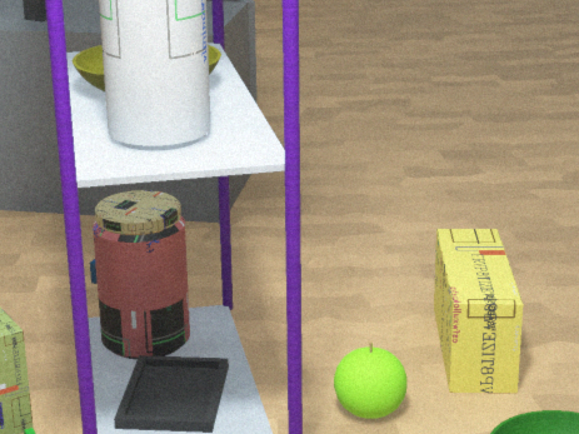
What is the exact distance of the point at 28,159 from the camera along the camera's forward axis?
1.519m

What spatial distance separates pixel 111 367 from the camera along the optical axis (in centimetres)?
116.2

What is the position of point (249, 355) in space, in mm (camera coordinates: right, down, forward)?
(-39, 136, 1191)

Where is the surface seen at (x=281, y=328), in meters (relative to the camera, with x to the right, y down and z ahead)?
(-0.008, 0.114, 1.245)

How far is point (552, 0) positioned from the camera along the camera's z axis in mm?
2644

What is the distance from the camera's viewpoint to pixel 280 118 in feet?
6.228

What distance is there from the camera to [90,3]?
1.593 m

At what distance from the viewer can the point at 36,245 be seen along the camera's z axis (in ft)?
4.746

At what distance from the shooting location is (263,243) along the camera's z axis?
1.446 m

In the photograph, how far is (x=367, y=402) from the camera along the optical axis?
105.4 cm

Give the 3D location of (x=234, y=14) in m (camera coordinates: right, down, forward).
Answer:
(-0.069, -0.254, 1.515)

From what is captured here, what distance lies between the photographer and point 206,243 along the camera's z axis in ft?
4.751
